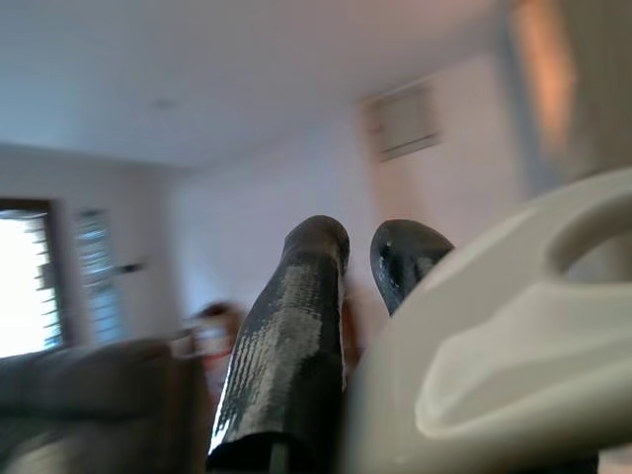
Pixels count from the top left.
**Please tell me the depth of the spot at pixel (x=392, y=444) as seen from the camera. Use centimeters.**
7.2 centimeters from the camera.

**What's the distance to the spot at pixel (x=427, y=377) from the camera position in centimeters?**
Its depth is about 7.4 centimeters.

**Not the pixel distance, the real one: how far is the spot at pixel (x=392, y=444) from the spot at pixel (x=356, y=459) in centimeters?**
It comes to 1.0 centimeters.

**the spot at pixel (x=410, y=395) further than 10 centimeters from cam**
no

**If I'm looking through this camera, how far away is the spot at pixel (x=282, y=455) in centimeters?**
About 8.1 centimeters.

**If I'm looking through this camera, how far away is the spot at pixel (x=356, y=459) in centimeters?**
That's 7.7 centimeters.

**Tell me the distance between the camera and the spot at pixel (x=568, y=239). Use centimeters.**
8.5 centimeters or so.

